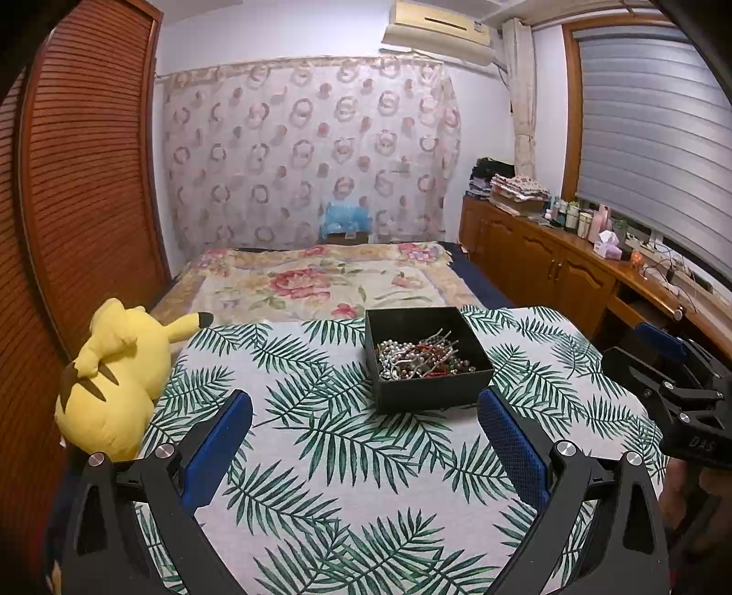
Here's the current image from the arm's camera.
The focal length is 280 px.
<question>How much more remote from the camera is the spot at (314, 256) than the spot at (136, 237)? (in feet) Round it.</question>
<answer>2 ft farther.</answer>
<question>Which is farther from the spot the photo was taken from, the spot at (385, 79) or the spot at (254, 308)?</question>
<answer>The spot at (385, 79) is farther.</answer>
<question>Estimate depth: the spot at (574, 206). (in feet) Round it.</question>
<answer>4 ft.</answer>
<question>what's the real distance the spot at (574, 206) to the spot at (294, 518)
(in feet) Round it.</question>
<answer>I'd say 7 ft.</answer>
